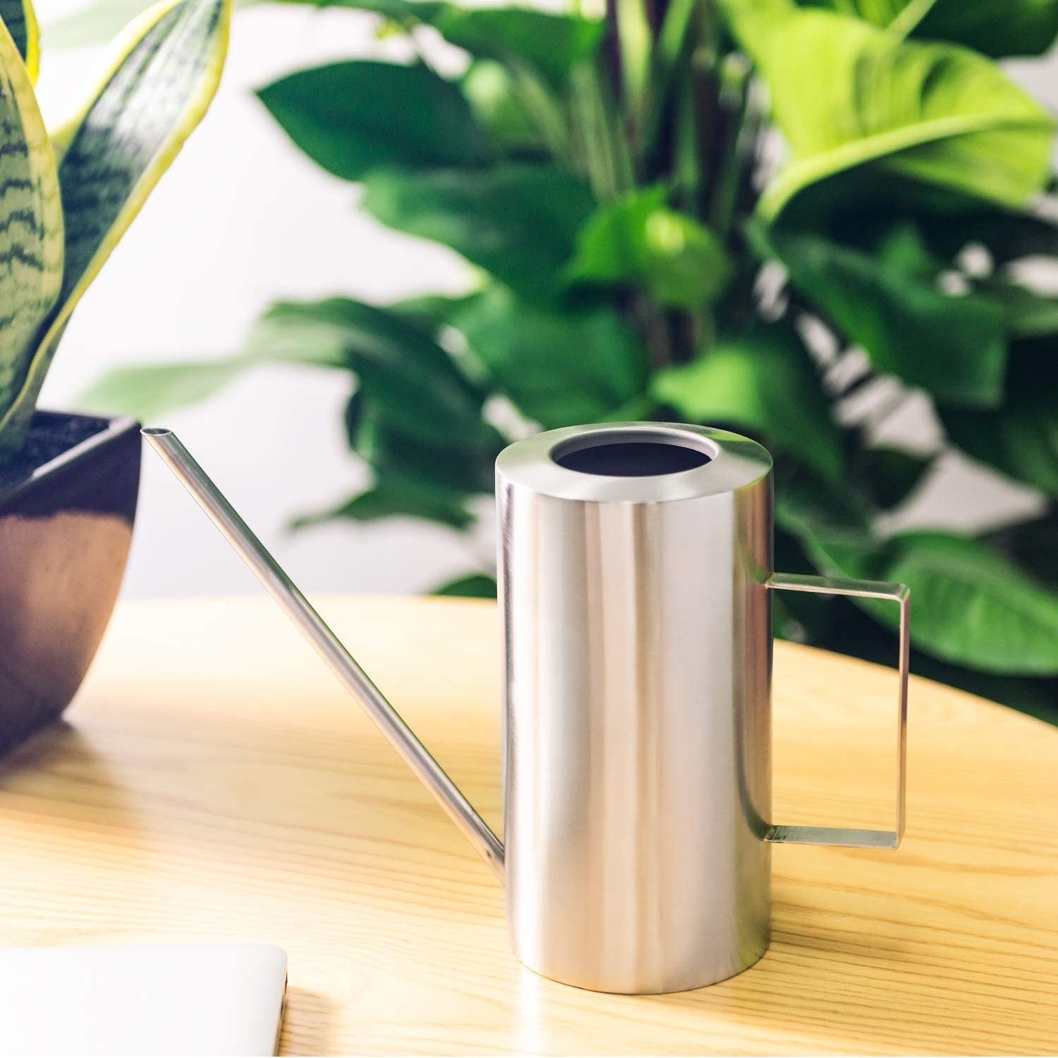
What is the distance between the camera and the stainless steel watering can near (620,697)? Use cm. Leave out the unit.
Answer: 67.2
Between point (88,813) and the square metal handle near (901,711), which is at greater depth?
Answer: point (88,813)
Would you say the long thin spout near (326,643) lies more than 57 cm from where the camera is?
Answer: yes
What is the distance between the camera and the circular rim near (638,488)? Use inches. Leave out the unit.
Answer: 26.0
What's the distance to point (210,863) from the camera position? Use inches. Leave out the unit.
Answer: 32.0
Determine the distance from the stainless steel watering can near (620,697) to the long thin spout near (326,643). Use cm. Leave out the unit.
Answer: 11.9
